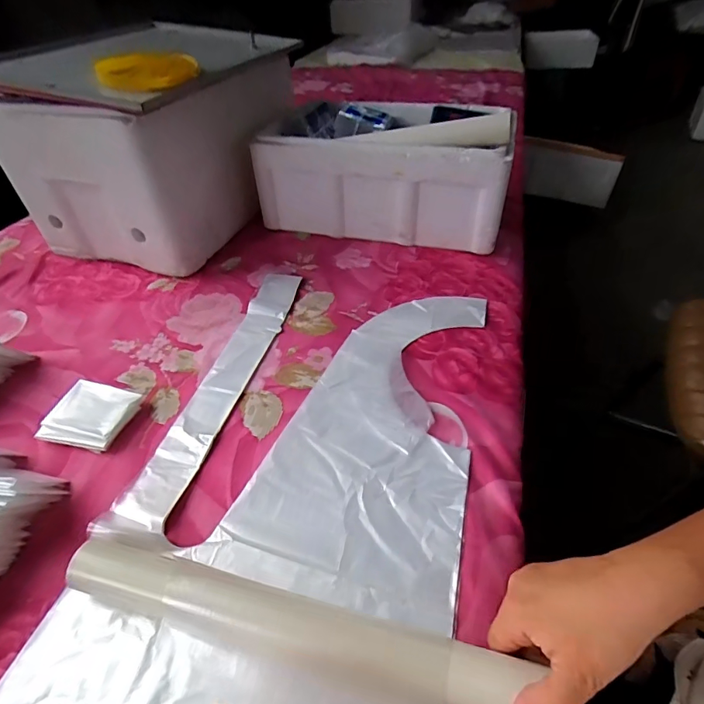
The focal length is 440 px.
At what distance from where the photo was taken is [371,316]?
23.73 inches

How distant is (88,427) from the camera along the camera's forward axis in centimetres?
45.9

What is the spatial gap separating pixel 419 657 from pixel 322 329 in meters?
0.382

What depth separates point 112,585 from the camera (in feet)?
1.110

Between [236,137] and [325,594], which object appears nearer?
[325,594]

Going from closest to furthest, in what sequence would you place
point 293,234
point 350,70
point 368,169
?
1. point 368,169
2. point 293,234
3. point 350,70

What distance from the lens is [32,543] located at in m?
0.392

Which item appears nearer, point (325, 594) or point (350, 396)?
point (325, 594)

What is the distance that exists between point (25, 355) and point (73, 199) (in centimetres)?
24.0

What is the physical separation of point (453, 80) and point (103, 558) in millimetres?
1950

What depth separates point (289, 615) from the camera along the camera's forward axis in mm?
317

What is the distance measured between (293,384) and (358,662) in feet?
0.944

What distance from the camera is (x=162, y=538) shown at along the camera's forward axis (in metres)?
0.378

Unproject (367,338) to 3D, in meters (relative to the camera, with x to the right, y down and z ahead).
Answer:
(0.020, -0.017, 0.559)

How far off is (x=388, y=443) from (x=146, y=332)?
36.3cm

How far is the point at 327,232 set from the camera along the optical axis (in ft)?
2.413

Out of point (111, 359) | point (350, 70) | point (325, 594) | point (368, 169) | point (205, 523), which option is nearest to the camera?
point (325, 594)

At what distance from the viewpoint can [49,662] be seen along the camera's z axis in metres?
0.326

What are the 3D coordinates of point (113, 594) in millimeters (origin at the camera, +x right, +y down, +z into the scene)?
(-181, 184, 336)

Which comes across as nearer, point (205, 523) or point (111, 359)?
point (205, 523)

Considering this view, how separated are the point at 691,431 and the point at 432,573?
1.790ft

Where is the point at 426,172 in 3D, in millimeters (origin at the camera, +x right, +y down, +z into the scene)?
(105, -254, 625)

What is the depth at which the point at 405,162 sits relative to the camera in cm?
62.2
